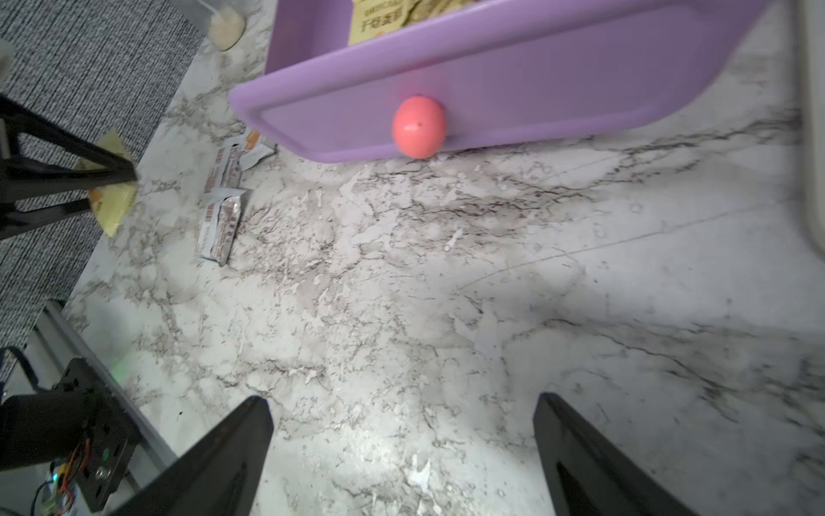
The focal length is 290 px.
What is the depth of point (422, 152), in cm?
12.6
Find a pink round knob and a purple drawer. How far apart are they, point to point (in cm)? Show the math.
Pink round knob: pixel (419, 122), depth ≈ 11.9 cm
Purple drawer: pixel (531, 70), depth ≈ 9.9 cm
Offset in the image plane ≈ 3.8 cm
Depth offset = 11.9 − 9.9 = 2.0 cm
Total distance = √(offset in the image plane² + depth offset²) = √(3.8² + 2.0²) = 4.3 cm
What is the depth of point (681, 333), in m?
0.143
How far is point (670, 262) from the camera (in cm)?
15.4
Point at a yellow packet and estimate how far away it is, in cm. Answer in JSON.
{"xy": [379, 16], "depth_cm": 17.3}
